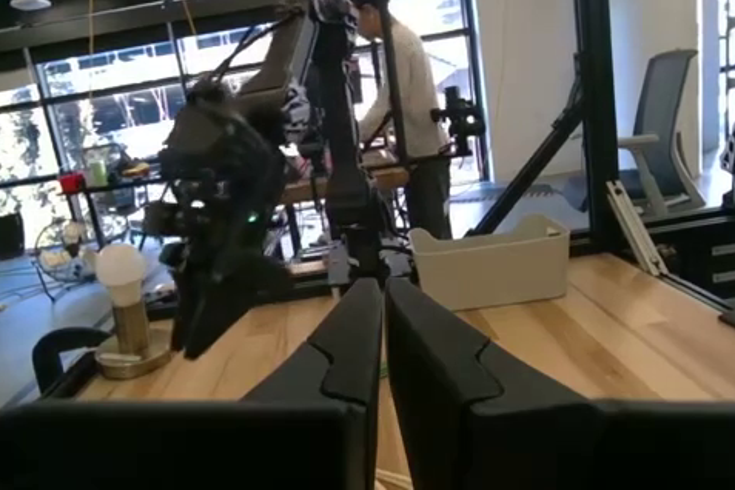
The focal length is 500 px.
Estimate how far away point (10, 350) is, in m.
3.129
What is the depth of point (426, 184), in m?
2.125
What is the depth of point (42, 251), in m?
4.103
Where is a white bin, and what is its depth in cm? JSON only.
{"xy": [500, 268], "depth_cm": 61.7}
